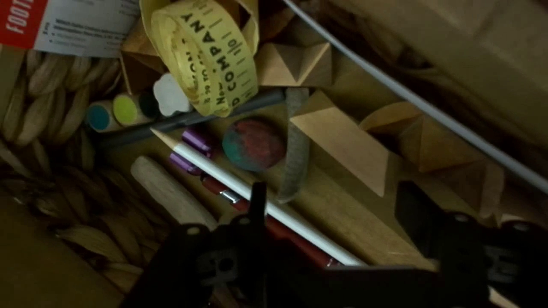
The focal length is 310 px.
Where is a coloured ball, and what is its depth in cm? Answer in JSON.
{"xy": [253, 144], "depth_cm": 17.8}
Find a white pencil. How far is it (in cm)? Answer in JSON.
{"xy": [317, 233], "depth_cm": 18.9}
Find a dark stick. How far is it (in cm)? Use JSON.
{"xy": [265, 99], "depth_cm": 17.4}
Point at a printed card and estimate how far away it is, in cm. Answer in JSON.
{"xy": [86, 30], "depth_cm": 14.0}
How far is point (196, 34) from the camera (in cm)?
12.4
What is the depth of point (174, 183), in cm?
20.3
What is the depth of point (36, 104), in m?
0.151
